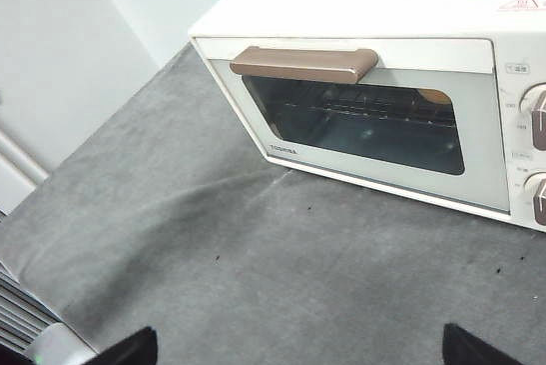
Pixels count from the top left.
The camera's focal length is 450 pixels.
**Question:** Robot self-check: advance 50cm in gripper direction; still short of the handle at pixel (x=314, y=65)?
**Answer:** Nope

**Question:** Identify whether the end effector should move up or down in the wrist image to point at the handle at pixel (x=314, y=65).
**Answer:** In the camera picture, the jaws need to travel toward the handle at pixel (x=314, y=65) by going up.

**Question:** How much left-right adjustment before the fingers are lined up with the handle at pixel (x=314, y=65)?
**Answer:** The left/right gap between the gripper fingers and the handle at pixel (x=314, y=65) measures 1.1cm to the right.

